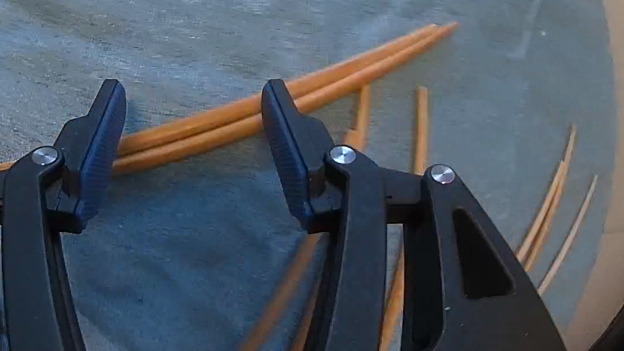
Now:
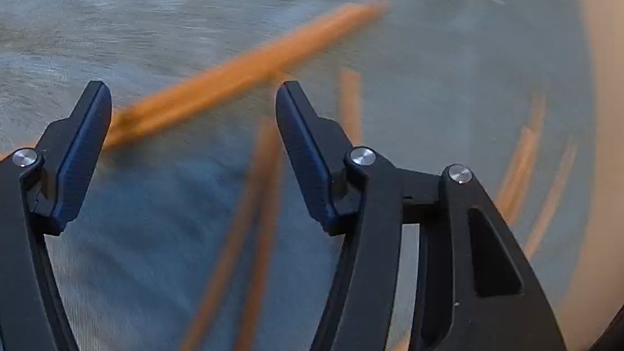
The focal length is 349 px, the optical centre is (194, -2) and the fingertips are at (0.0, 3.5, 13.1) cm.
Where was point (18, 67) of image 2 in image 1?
[82, 56]
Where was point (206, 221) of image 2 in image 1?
[275, 237]
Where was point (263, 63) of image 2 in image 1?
[347, 74]
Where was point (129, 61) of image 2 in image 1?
[211, 60]
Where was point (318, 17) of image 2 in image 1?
[397, 32]
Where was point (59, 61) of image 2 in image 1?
[131, 54]
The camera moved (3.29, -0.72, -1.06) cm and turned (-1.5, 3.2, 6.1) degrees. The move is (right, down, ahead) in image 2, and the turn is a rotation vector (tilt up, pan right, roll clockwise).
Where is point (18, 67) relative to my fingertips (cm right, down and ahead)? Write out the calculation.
Match in image 1: (82, 56)
Lens distortion: too large to triangulate
Depth ≈ 16.0 cm
Right of the camera ≈ -9.0 cm
Down from the camera ≈ 3.6 cm
From the fingertips = (right, down, depth) - fingertips = (-9.0, 3.6, 16.0) - (0.0, 3.5, 13.1) = (-9.0, 0.1, 2.9) cm
Between the fingers? no
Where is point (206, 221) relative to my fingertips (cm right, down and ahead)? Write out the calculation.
Match in image 1: (275, 237)
Lens distortion: too large to triangulate
Depth ≈ 13.7 cm
Right of the camera ≈ 0.6 cm
Down from the camera ≈ 10.3 cm
From the fingertips = (right, down, depth) - fingertips = (0.6, 10.3, 13.7) - (0.0, 3.5, 13.1) = (0.6, 6.8, 0.6) cm
Between the fingers? no
